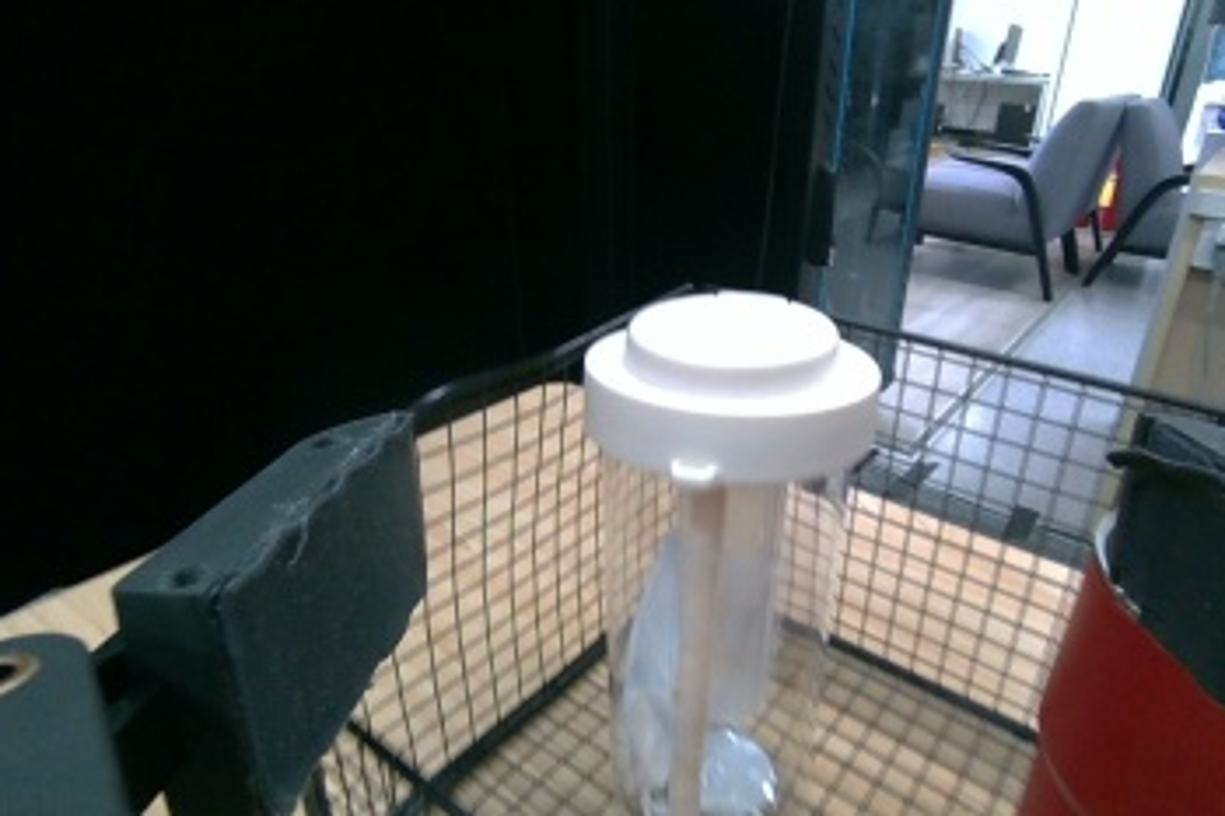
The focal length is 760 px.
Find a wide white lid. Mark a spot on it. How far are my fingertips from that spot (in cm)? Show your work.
Where the fingertips would meet: pixel (762, 439), depth: about 11.2 cm
Wide white lid: pixel (733, 390), depth: about 18.7 cm
Ahead = object depth - fingertip depth = 18.7 - 11.2 = 7.5 cm
Right of the fingertips: about -0.1 cm
Down from the fingertips: about -0.8 cm
Distance = sqrt(ahead^2 + right^2 + down^2) = sqrt(7.5^2 + (-0.1)^2 + (-0.8)^2) = 7.5 cm
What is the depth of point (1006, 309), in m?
2.913
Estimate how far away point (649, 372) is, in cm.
19.3
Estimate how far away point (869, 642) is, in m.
0.366
